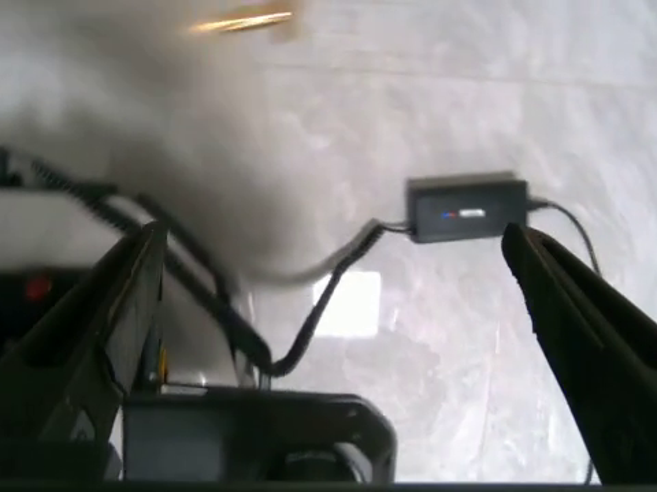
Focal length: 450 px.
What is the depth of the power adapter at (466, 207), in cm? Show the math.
Physical size ≈ 21.6 cm
Opposite edges: (408, 212), (529, 202)
Size in the image = √((529 − 408)² + (212 − 202)²) = 121 px
Distance = focal length × physical size ÷ size in the image = 450 × 21.6 ÷ 121 = 80.3 cm
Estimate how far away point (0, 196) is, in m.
0.54
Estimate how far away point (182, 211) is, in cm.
80.4
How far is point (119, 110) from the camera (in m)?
0.76
